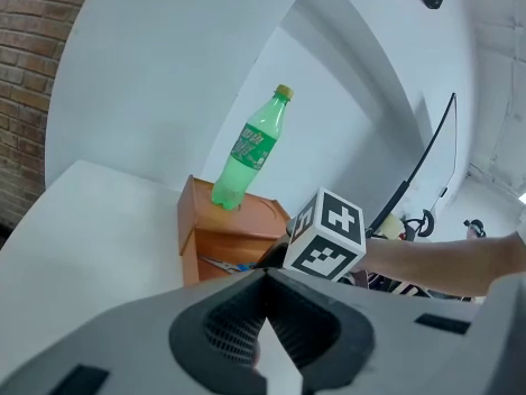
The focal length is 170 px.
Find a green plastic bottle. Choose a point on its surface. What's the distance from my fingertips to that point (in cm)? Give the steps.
Where the fingertips would meet: at (271, 266), depth ≈ 11.0 cm
Green plastic bottle: at (260, 134), depth ≈ 25.8 cm
Ahead = object depth - fingertip depth = 25.8 - 11.0 = 14.8 cm
Right of the fingertips ≈ -0.7 cm
Down from the fingertips ≈ -14.0 cm
Total distance = sqrt(ahead^2 + right^2 + down^2) = sqrt(14.8^2 + (-0.7)^2 + (-14.0)^2) = 20.4 cm
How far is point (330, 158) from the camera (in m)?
0.803
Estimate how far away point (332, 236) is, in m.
0.146
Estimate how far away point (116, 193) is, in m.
0.272
